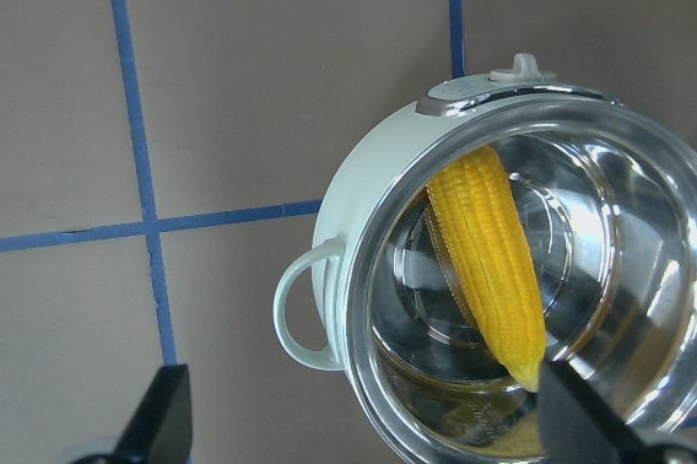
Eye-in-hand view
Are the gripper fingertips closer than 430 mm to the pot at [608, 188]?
Yes.
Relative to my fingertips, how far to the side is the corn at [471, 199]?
83 mm to the right.
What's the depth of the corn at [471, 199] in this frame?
About 346 mm.
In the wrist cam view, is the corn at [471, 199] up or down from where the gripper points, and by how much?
21 mm up.
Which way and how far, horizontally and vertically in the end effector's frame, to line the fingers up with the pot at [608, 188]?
188 mm to the right, 22 mm up.
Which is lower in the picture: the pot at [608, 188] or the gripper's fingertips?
The gripper's fingertips.
